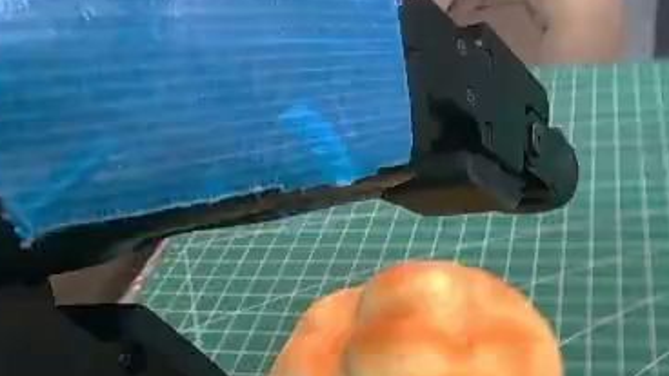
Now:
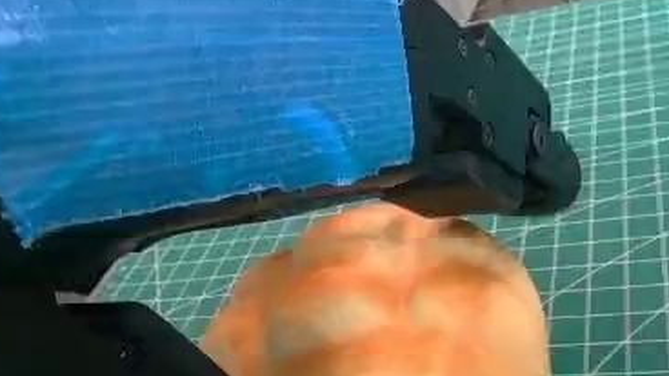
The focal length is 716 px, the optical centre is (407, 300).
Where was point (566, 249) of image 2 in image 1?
[568, 305]
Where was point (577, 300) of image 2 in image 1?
[578, 351]
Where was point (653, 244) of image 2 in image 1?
[642, 307]
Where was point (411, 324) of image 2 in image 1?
[470, 374]
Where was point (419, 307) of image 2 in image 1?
[475, 361]
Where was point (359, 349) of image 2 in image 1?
out of view
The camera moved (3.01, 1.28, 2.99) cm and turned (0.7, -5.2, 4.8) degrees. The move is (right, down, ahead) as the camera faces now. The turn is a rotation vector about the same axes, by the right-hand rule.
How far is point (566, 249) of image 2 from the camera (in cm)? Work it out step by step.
Match in image 1: (568, 305)
Lens distortion: small
Corrected for the turn = (568, 305) rotated by (-0.7, 5.2, -4.8) degrees = (638, 297)
Parallax in x = 638 - 566 = 72 px
Pixels from centre = 638 - 407 = 231 px
Depth = (focal length · move right - pixels from centre · move ahead) / parallax = (716 · 3.01 - 231 · 2.99) / 72 = (2155.16 - 690.69) / 72 = 1464.47 / 72 = 20.3 cm
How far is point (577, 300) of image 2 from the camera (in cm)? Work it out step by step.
Match in image 1: (578, 351)
Lens distortion: small
Corrected for the turn = (578, 351) rotated by (-0.7, 5.2, -4.8) degrees = (653, 344)
Parallax in x = 653 - 577 = 76 px
Pixels from centre = 653 - 407 = 246 px
Depth = (focal length · move right - pixels from centre · move ahead) / parallax = (716 · 3.01 - 246 · 2.99) / 76 = (2155.16 - 735.54) / 76 = 1419.62 / 76 = 18.7 cm
